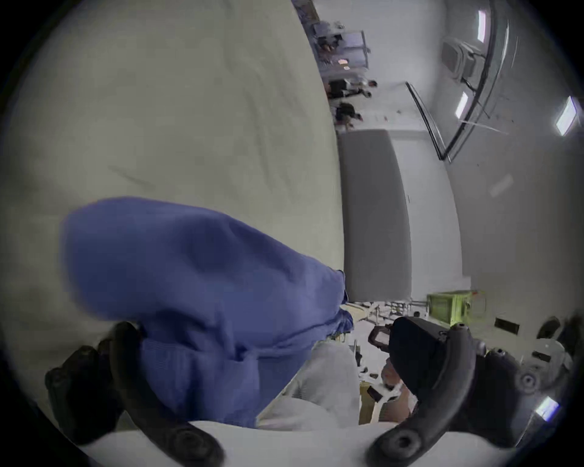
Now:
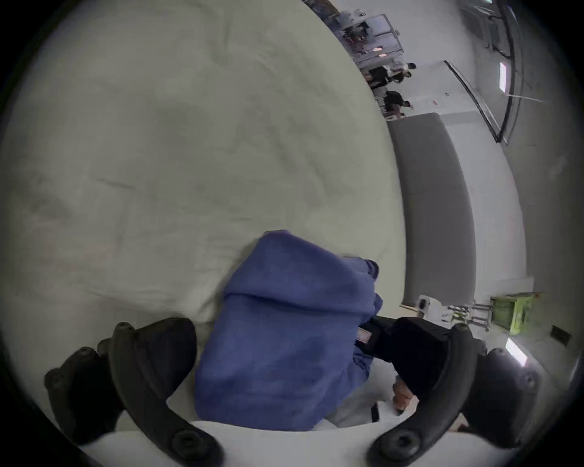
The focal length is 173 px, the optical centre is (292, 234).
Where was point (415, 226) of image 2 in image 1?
[354, 231]
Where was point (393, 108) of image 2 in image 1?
[343, 118]
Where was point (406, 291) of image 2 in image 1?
[346, 289]
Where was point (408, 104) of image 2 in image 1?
[359, 117]
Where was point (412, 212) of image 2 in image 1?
[351, 218]
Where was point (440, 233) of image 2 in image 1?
[377, 238]
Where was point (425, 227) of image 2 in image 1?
[363, 232]
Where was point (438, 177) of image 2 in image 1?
[378, 188]
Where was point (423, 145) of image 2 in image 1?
[368, 158]
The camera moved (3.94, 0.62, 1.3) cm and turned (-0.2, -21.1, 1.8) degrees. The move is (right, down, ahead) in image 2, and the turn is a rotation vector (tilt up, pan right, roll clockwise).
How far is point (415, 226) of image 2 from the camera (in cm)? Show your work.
Same point in image 1: (354, 231)
Lens distortion: too large to triangulate
Estimated depth ≈ 93.1 cm
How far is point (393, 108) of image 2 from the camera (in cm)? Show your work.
Same point in image 1: (343, 118)
Lens distortion: too large to triangulate
Estimated depth ≈ 367.5 cm
